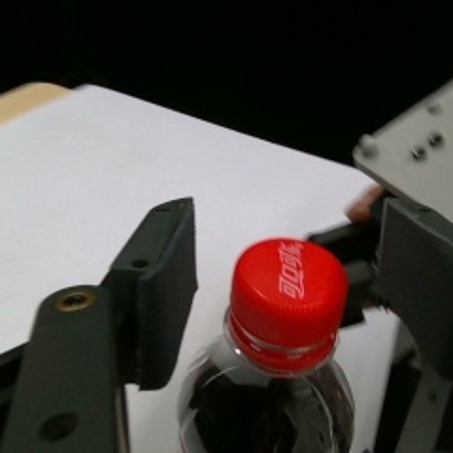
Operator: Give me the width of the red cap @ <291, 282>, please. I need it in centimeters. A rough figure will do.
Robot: Roughly 3 centimeters.
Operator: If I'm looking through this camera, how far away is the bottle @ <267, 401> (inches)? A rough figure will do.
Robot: Roughly 5 inches.
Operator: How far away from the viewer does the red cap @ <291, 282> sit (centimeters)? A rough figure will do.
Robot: Roughly 10 centimeters.
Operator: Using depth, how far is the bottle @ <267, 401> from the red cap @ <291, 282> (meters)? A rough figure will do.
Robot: Roughly 0.04 meters.
